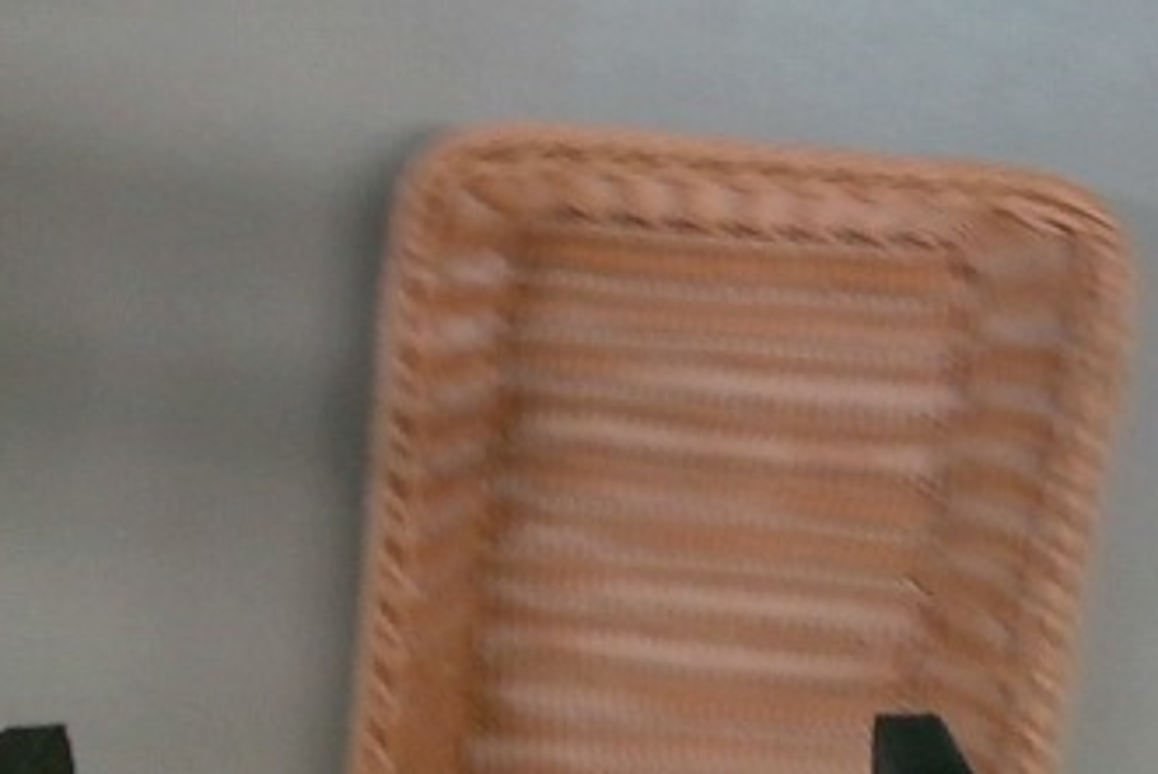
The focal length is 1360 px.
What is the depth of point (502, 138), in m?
0.448
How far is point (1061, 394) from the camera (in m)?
0.459
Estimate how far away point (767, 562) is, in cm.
51.6
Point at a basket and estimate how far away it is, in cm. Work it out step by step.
Location: (739, 446)
Opposite edges: (364, 579), (1071, 643)
Apparent size = sqrt((1071 - 364)**2 + (643 - 579)**2) = 710 px
Real size ~ 24.3 cm
Depth = focal length * real size / apparent size = 1360 * 24.3 / 710 = 46.5 cm
